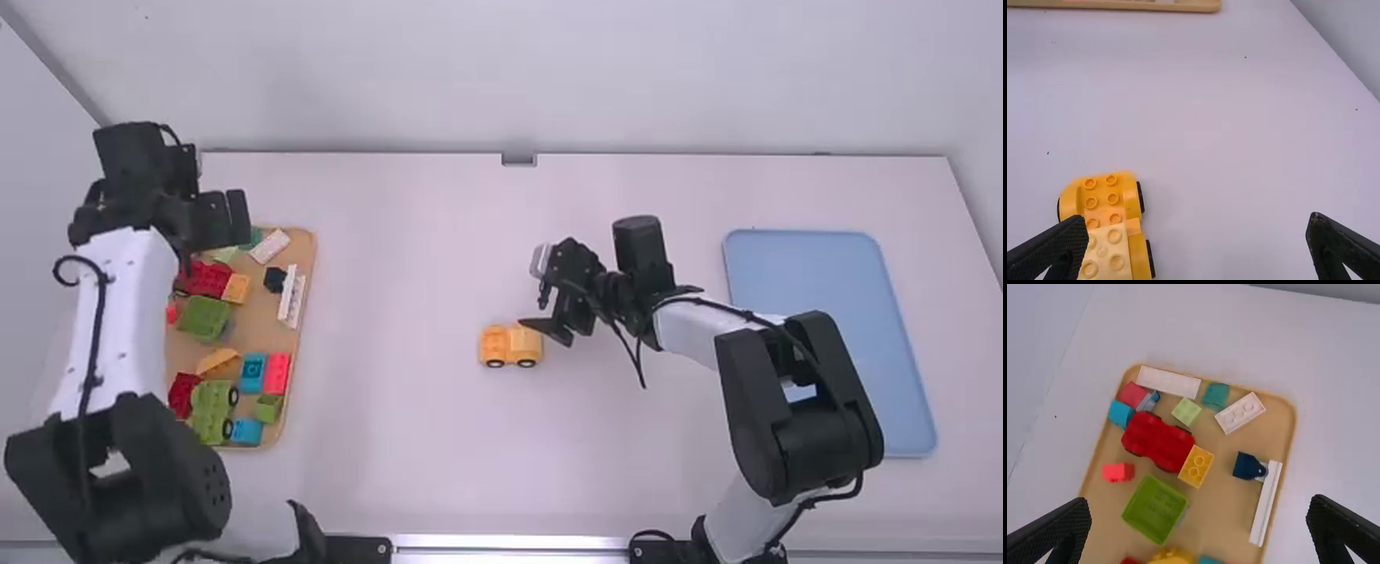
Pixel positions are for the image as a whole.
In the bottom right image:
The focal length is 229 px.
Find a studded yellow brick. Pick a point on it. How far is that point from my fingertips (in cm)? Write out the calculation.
Where the fingertips would meet: pixel (1199, 509), depth ≈ 9.5 cm
Studded yellow brick: pixel (1196, 466), depth ≈ 30.0 cm
Forward = object depth − fingertip depth = 30.0 − 9.5 = 20.5 cm
Right of the fingertips ≈ -0.3 cm
Down from the fingertips ≈ 1.9 cm
Total distance = √(forward² + right² + down²) = √(20.5² + (-0.3)² + 1.9²) = 20.6 cm
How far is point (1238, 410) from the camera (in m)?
0.31
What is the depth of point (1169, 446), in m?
0.31
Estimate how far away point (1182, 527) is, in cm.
30.7
